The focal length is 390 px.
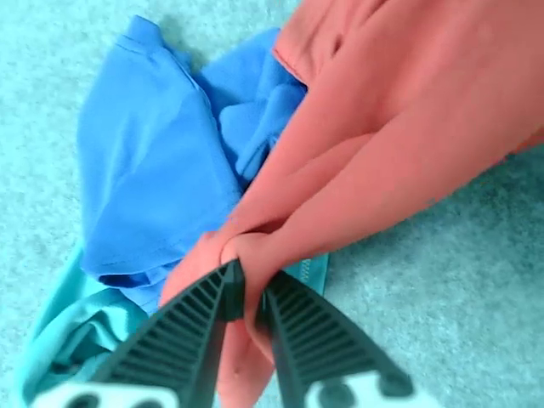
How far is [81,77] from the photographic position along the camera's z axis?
269mm

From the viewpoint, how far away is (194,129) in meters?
0.20

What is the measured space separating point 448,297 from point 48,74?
0.29 m

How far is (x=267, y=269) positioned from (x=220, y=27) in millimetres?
170

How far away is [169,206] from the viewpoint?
19.7 cm

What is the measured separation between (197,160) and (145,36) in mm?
90

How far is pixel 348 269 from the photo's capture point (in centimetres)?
19.8

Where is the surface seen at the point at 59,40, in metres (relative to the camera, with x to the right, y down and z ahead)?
(-0.145, -0.113, 0.276)

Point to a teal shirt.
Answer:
(59,332)

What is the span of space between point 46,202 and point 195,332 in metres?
0.22

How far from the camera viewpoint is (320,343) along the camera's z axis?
9.0 centimetres

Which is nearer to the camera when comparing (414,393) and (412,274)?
(414,393)

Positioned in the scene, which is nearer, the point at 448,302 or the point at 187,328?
the point at 187,328

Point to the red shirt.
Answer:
(391,127)

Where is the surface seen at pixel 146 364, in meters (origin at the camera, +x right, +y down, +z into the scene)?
(-0.025, 0.035, 0.084)

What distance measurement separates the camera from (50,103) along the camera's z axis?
276 mm

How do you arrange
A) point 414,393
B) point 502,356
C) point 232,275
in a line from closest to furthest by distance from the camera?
point 414,393 → point 232,275 → point 502,356

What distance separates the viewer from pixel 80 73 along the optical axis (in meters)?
0.27

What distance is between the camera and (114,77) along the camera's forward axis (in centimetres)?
23.4

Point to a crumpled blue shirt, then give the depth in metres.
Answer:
[154, 170], 0.210 metres
